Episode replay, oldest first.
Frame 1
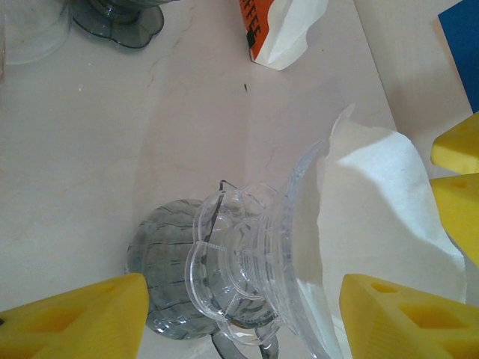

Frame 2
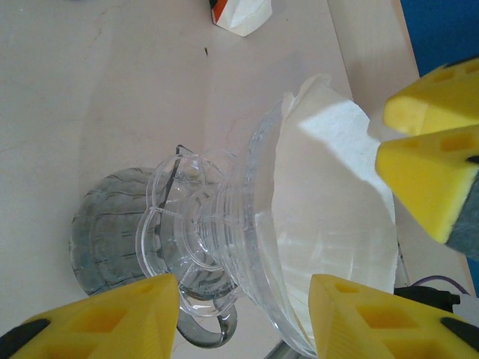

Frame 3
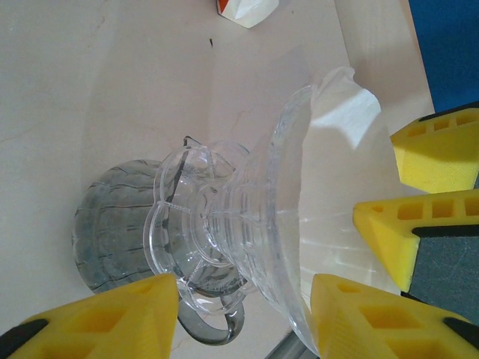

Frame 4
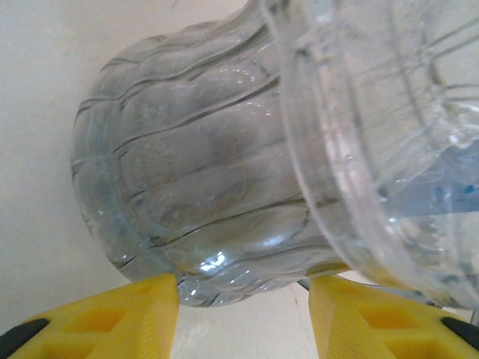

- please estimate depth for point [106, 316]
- 7.1 centimetres
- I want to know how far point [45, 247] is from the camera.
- 9.7 centimetres
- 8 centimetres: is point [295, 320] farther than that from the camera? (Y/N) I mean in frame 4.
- Y
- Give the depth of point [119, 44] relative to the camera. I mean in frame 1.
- 26.3 centimetres
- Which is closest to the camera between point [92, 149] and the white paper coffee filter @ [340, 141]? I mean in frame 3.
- The white paper coffee filter @ [340, 141]
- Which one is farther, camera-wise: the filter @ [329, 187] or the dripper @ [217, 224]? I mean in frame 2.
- The filter
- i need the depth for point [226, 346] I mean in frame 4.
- 13.6 centimetres
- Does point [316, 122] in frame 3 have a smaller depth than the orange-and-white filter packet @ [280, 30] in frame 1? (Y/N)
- Y
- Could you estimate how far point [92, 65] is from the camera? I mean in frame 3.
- 22.9 centimetres
